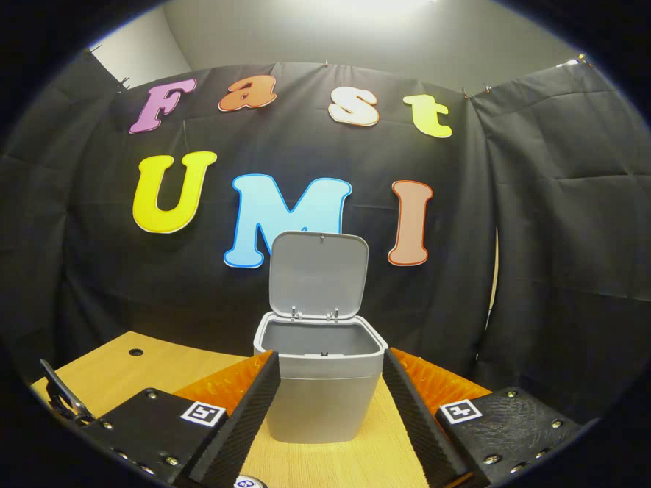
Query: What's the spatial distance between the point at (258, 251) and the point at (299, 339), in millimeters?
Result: around 296 millimeters
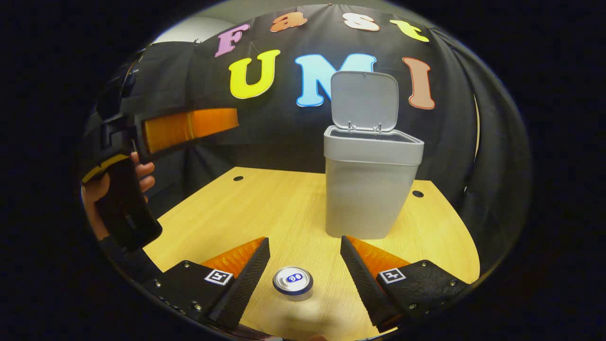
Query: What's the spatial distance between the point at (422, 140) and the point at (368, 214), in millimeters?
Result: around 556 millimeters
